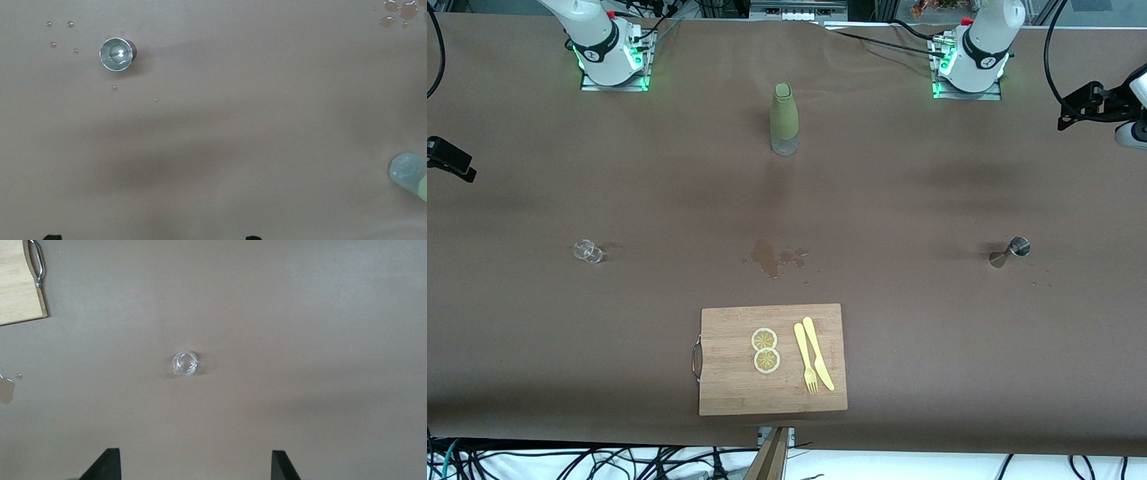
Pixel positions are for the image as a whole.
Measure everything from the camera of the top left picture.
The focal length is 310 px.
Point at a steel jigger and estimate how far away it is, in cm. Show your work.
Pixel: (117, 54)
Edges: (98, 54), (136, 54)
Size in the image = 136 - 98 = 38 px
Real size ~ 5.4 cm
Distance = focal length * real size / size in the image = 310 * 5.4 / 38 = 44.1 cm
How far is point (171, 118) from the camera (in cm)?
59.7
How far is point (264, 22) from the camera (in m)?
0.558
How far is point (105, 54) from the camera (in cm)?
45.0
